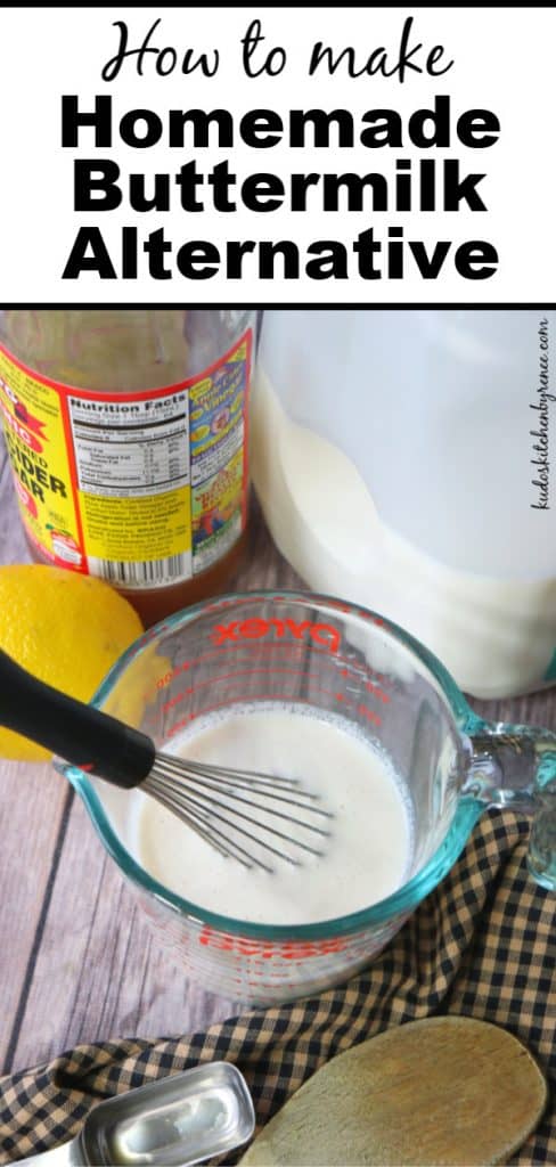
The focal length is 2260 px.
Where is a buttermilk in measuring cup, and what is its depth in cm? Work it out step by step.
Position in the image: (320, 773)
Edges: (139, 831), (409, 813)
Span in the image = sqrt((409 - 139)**2 + (831 - 813)**2) = 271 px
True span ~ 9.5 cm
Depth = focal length * true span / span in the image = 2260 * 9.5 / 271 = 79.2 cm
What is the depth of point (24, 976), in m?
0.827
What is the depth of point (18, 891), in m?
0.845
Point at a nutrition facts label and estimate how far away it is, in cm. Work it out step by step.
Position in the image: (131, 445)
Edges: (73, 446), (188, 443)
Span in the image = sqrt((188 - 73)**2 + (446 - 443)**2) = 115 px
True span ~ 4.1 cm
Depth = focal length * true span / span in the image = 2260 * 4.1 / 115 = 80.6 cm
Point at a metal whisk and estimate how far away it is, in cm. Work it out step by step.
Position in the image: (239, 810)
Edges: (146, 777), (323, 840)
Span in the image = sqrt((323 - 146)**2 + (840 - 777)**2) = 188 px
True span ~ 6.6 cm
Depth = focal length * true span / span in the image = 2260 * 6.6 / 188 = 79.3 cm
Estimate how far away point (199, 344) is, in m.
0.835
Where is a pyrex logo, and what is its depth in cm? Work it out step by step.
Position in the image: (278, 631)
Edges: (212, 629), (340, 634)
Span in the image = sqrt((340 - 212)**2 + (634 - 629)**2) = 128 px
True span ~ 4.6 cm
Depth = focal length * true span / span in the image = 2260 * 4.6 / 128 = 81.2 cm
